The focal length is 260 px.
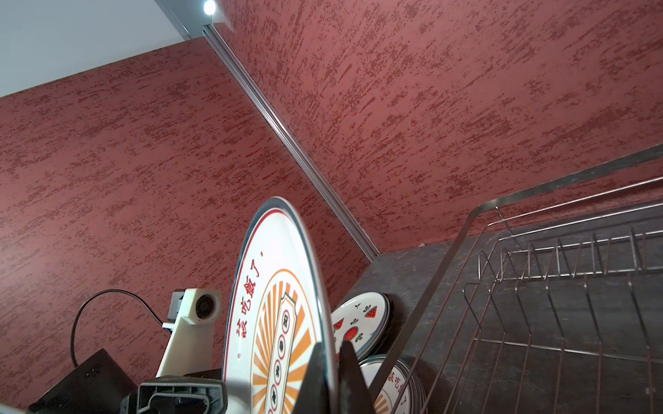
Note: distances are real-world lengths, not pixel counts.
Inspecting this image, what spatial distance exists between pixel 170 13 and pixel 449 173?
101.1 centimetres

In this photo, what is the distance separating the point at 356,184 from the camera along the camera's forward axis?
844mm

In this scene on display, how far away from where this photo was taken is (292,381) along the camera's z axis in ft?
0.401

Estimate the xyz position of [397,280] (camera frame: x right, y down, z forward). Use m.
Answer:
(0.172, 0.179, 0.687)

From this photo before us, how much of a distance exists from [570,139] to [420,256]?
39.1 centimetres

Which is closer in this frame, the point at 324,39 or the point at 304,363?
the point at 304,363

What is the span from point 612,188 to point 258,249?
55.7 centimetres

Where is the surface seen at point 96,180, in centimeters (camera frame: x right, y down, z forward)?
(-59.8, -6.2, 66.2)

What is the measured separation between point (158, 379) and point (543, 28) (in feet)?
1.916

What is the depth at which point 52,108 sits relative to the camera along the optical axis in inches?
25.84

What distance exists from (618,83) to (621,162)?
0.410 ft

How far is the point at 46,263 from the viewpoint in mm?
584

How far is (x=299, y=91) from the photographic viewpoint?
30.63 inches

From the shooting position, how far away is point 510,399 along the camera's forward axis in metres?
0.292

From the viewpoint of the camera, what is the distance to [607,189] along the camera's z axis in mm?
429

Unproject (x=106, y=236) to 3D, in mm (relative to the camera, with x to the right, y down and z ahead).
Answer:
(-558, 68, 645)

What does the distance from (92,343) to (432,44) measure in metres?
0.922

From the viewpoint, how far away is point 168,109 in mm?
785

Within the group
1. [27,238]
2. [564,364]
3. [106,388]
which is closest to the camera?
[106,388]

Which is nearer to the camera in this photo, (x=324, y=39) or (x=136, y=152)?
(x=324, y=39)

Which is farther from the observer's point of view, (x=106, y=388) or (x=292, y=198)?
(x=292, y=198)

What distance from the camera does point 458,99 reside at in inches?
19.57

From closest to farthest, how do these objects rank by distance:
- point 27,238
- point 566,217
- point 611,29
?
point 611,29 < point 566,217 < point 27,238
